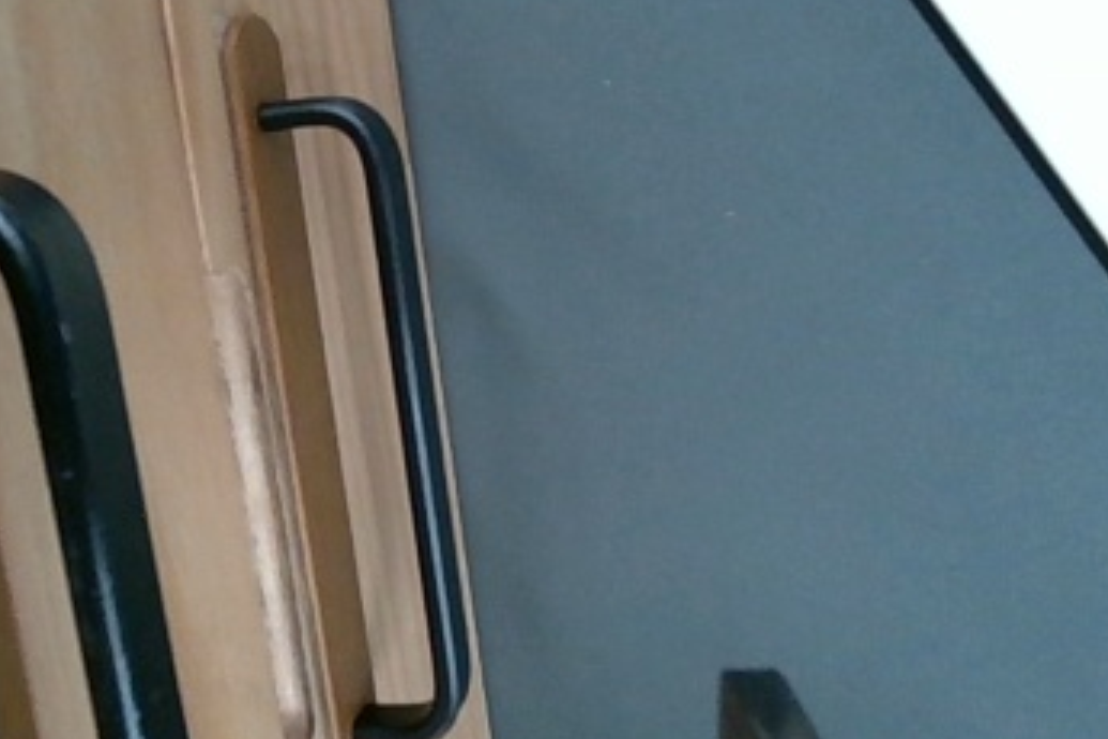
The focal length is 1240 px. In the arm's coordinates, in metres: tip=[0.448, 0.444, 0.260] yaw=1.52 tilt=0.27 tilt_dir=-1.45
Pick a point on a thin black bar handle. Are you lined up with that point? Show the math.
Thin black bar handle: pixel (386, 724)
Going straight down, the gripper lands at: (615, 281)
Gap right in the image: about -0.043 m
Gap up in the image: about -0.094 m
Image right, in the arm's axes = (cos(yaw), sin(yaw)) = (cos(1.52), sin(1.52)) = (0.051, 0.999)
Image up, in the arm's axes = (-sin(yaw), cos(yaw)) = (-0.999, 0.051)
Move = gap right * image right + gap up * image up = -0.043 * (0.051, 0.999) + (-0.094) * (-0.999, 0.051) = (0.092, -0.048) m
New position = tip + move = (0.448, 0.444) + (0.092, -0.048) = (0.540, 0.396) m
Distance to move = sqrt(0.092^2 + (-0.048)^2) = 0.104 m
Lined up (within 0.02 m)? 0.104 >= 0.02, so no
